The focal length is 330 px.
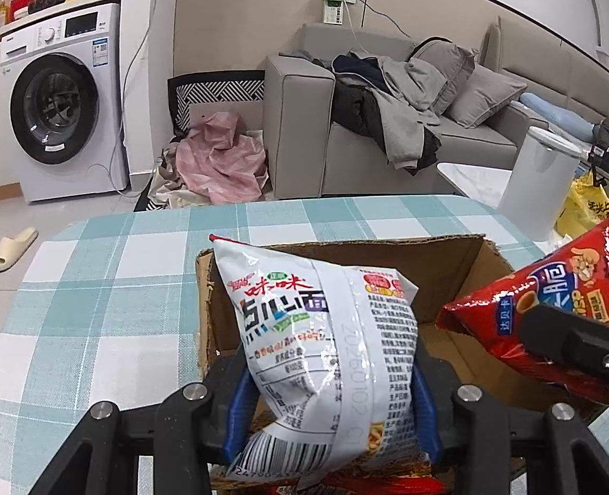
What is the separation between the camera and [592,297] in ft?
0.300

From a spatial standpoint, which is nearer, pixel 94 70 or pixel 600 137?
pixel 94 70

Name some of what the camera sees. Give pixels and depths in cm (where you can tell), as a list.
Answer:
- red bag (554, 294): 10.2 cm
- white noodle snack bag (325, 337): 8.3 cm
- white bin (537, 183): 62.5 cm
- red snack packet (336, 493)
- open cardboard box (475, 252): 26.3 cm

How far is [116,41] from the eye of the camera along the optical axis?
108.3 cm

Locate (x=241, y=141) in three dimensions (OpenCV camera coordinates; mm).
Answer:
(-391, -643, 1898)

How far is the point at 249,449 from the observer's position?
7.3 cm

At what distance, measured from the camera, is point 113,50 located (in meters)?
1.092

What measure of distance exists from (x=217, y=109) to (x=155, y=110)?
59.1cm

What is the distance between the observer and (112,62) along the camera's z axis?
1.120m

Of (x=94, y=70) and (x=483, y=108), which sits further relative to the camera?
(x=483, y=108)

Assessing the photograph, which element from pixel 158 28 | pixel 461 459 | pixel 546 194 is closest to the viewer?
pixel 461 459

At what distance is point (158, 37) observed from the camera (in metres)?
1.311

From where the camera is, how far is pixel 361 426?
75 millimetres

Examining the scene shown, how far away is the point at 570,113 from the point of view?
1.838 metres

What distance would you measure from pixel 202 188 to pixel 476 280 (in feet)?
4.040

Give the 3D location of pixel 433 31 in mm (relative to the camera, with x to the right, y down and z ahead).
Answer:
(949, -1663, 1960)

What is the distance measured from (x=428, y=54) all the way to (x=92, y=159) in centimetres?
197.0
